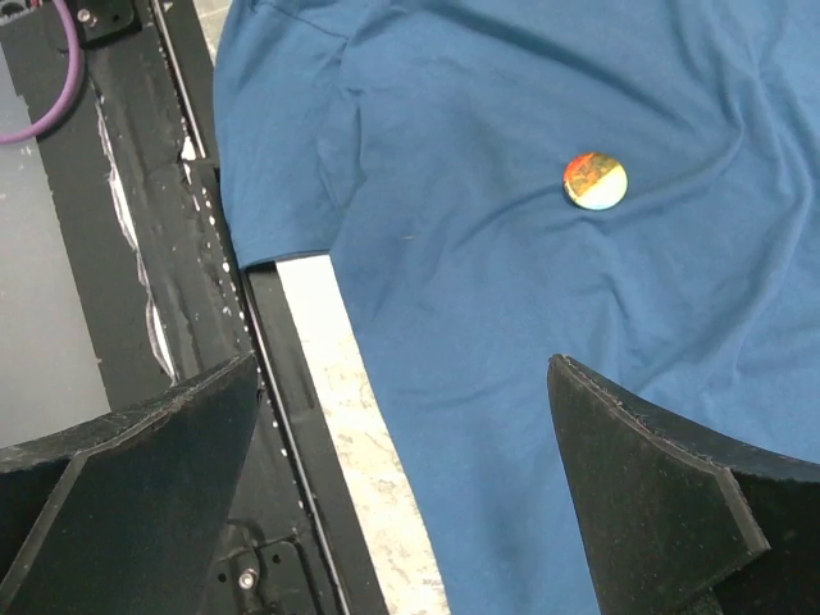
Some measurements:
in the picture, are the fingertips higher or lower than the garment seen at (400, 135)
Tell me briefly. The fingertips are lower in the picture.
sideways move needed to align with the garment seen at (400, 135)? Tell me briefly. 0.011 m left, more or less.
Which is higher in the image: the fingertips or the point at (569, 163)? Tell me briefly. The point at (569, 163) is higher in the image.
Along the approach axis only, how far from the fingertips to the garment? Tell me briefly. Close to 0.249 m.
